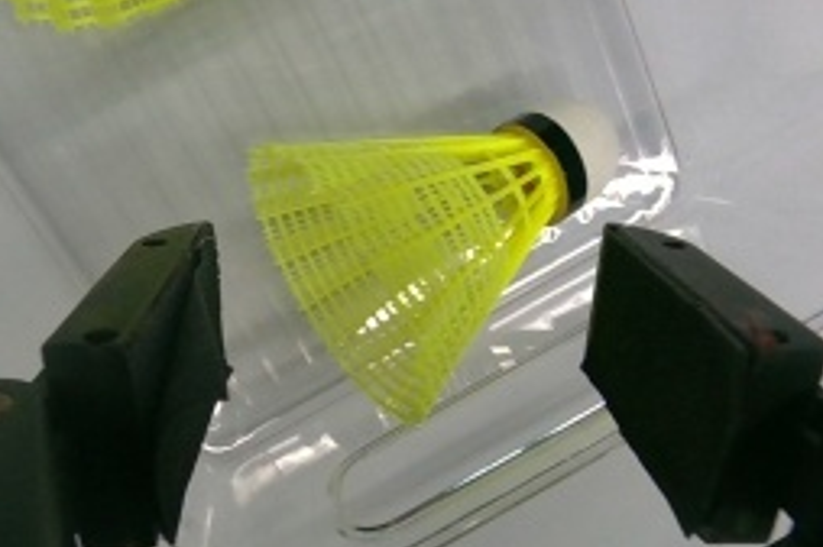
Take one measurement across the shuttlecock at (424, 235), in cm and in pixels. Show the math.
Real size ≈ 5.2 cm
Endpoints: (413, 137), (441, 388)
Size in pixels = √((441 − 413)² + (388 − 137)²) = 253 px
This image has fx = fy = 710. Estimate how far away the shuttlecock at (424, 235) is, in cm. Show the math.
Depth = focal length × real size ÷ size in pixels = 710 × 5.2 ÷ 253 = 14.6 cm
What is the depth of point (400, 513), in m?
0.207
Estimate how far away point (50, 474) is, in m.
0.066
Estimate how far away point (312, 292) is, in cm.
15.5
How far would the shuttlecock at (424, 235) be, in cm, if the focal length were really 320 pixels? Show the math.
Depth = focal length × real size ÷ size in pixels = 320 × 5.2 ÷ 253 = 6.6 cm
